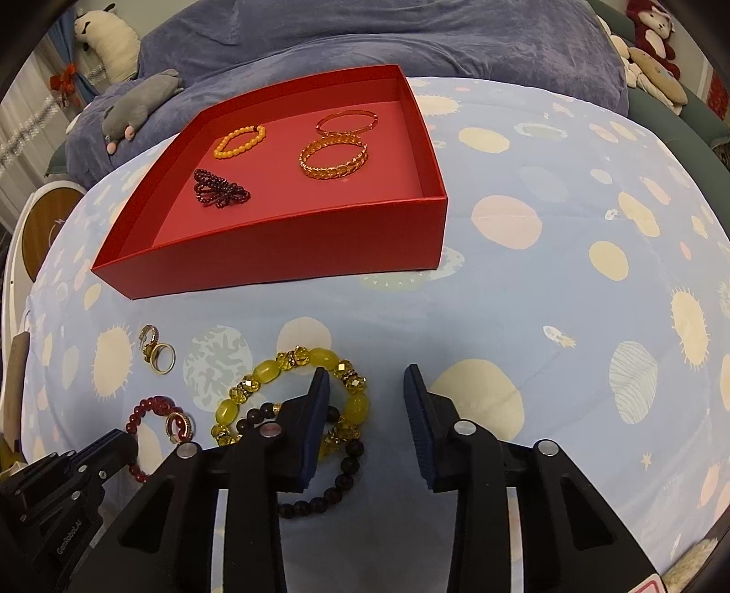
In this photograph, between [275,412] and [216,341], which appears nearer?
[275,412]

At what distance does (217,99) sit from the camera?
605mm

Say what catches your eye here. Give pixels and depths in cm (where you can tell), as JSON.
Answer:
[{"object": "yellow bracelet", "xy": [292, 397]}, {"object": "red box", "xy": [292, 256], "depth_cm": 13.5}]

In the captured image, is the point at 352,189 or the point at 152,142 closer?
the point at 352,189

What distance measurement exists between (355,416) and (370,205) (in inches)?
3.43

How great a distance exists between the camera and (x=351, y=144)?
0.708ft

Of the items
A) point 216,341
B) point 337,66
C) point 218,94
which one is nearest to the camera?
point 216,341

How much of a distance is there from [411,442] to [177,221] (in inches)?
9.94

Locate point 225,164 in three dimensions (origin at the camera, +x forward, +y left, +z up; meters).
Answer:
(0.238, 0.145, 0.146)

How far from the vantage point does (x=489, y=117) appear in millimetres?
224

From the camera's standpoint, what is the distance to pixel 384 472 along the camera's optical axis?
0.349 ft

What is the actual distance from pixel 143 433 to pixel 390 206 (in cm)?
19.4

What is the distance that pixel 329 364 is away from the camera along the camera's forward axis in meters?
0.131

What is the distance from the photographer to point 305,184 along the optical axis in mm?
196

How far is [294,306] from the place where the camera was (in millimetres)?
149

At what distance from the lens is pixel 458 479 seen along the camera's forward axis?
0.064 metres

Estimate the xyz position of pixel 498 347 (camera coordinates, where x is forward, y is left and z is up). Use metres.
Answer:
(0.124, -0.063, -0.019)

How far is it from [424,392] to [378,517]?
0.062 m
